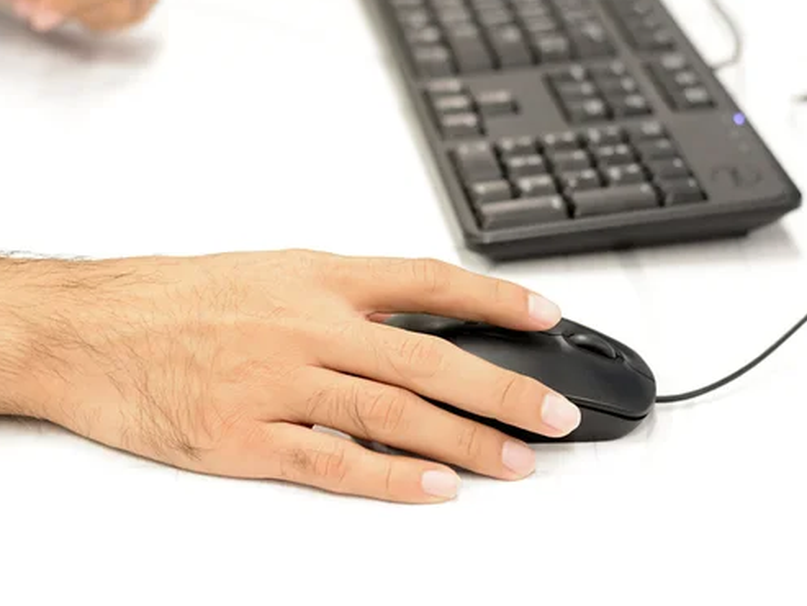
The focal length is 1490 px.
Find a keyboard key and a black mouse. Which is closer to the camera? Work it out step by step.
Keyboard key: at (522, 212), depth ≈ 59.3 cm
Black mouse: at (557, 367), depth ≈ 52.4 cm
Depths: 52.4 < 59.3
Answer: black mouse
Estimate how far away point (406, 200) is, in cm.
63.1
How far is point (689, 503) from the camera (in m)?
0.51
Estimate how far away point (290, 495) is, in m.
0.51
